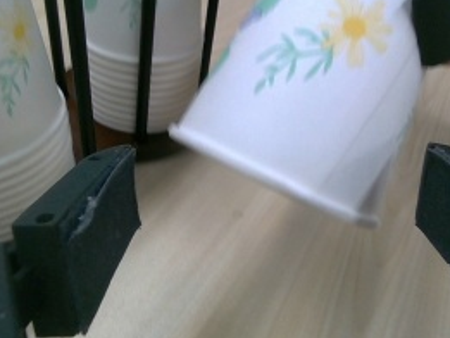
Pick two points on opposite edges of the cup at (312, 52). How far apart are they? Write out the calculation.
True size ≈ 5.1 cm
Endpoints: (240, 30), (418, 84)
Size in the image = sqrt((418 - 240)^2 + (84 - 30)^2) = 186 px
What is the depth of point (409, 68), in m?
0.099
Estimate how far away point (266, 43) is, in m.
0.095
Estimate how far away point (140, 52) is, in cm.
18.4
